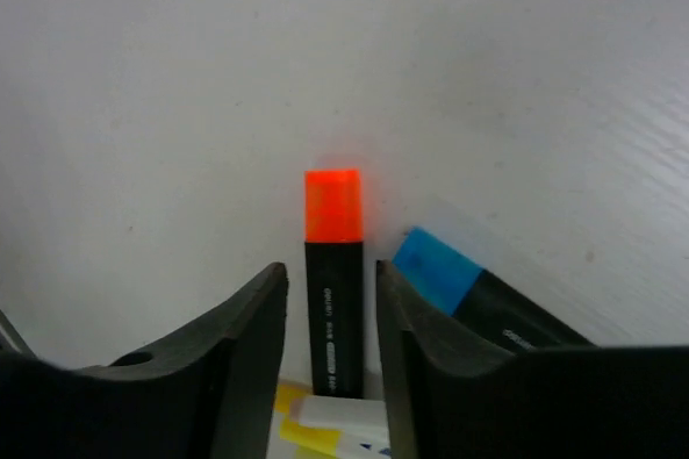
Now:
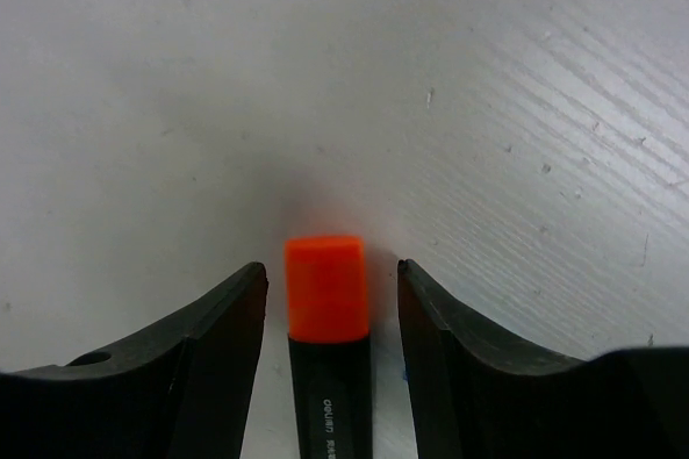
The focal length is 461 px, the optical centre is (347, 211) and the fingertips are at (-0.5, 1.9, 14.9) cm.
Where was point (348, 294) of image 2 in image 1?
[349, 208]
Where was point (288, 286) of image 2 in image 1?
[305, 203]
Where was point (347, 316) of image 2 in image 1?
[347, 224]
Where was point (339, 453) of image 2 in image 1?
[336, 333]
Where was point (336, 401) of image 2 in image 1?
[335, 290]
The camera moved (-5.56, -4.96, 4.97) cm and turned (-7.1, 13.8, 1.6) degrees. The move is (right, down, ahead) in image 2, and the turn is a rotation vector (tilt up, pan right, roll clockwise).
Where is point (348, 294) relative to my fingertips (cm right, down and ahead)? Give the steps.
Match in image 1: (349, 208)
Lens distortion: small
With the camera's turn undone = (349, 208) rotated by (7.1, -13.8, -1.6) degrees = (234, 151)
Shift in y = 151 - 294 = -143 px
Pixels from centre = 151 - 211 = -60 px
Depth = (focal length * move down - pixels from centre * move ahead) / shift = (461 * (-4.96) - (-60) * 4.97) / (-143) = (-2286.56 - (-298.2)) / (-143) = -1988.36 / (-143) = 13.9 cm
Right of the camera = (x - centre x) * depth / focal length = (348 - 347) * 13.9 / 461 = 0.0 cm
Down from the camera = (y - centre y) * depth / focal length = (294 - 211) * 13.9 / 461 = 2.5 cm
Offset = (right, down, depth) - fingertips = (0.0, 2.5, 13.9) - (-0.5, 1.9, 14.9) = (0.5, 0.6, -1.0) cm
Would the fingertips close on that exact spot? yes
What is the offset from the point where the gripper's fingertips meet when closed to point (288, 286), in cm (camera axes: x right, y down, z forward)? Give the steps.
Match in image 1: (305, 203)
Lens distortion: small
With the camera's turn undone = (305, 203) rotated by (7.1, -13.8, -1.6) degrees = (186, 146)
Shift in y = 146 - 286 = -140 px
Pixels from centre = 146 - 211 = -65 px
Depth = (focal length * move down - pixels from centre * move ahead) / shift = (461 * (-4.96) - (-65) * 4.97) / (-140) = (-2286.56 - (-323.05)) / (-140) = -1963.51 / (-140) = 14.0 cm
Right of the camera = (x - centre x) * depth / focal length = (288 - 347) * 14.0 / 461 = -1.8 cm
Down from the camera = (y - centre y) * depth / focal length = (286 - 211) * 14.0 / 461 = 2.3 cm
Offset = (right, down, depth) - fingertips = (-1.8, 2.3, 14.0) - (-0.5, 1.9, 14.9) = (-1.3, 0.4, -0.9) cm
Would the fingertips close on that exact spot? yes
